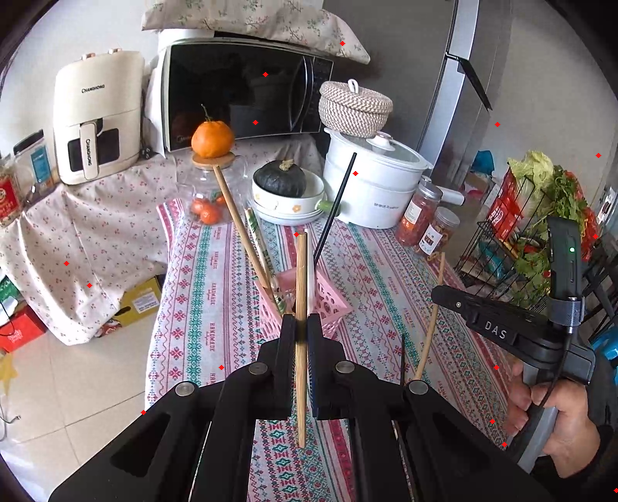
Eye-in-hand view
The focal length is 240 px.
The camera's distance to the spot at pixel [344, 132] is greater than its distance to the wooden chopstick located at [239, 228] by 28.6 centimeters.
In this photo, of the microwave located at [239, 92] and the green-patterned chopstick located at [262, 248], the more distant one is the microwave.
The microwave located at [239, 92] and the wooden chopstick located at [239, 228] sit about 45.0 centimeters from each other.
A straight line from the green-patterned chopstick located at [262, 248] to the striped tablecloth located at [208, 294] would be 15.7 centimeters long.
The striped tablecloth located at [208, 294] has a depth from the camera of 33.8 centimeters.
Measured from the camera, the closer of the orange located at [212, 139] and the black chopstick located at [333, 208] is the black chopstick.
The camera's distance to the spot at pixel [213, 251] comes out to 40.3 centimeters.
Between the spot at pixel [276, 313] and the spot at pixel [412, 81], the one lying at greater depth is the spot at pixel [412, 81].
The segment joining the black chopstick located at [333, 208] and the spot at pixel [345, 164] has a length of 23.8 centimeters.
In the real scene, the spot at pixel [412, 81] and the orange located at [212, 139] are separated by 62.2 centimeters, point to point.
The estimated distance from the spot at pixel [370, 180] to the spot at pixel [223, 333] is 38.0 centimeters.
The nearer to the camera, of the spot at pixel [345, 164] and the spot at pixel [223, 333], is the spot at pixel [223, 333].
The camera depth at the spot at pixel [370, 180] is 43.8 centimeters.
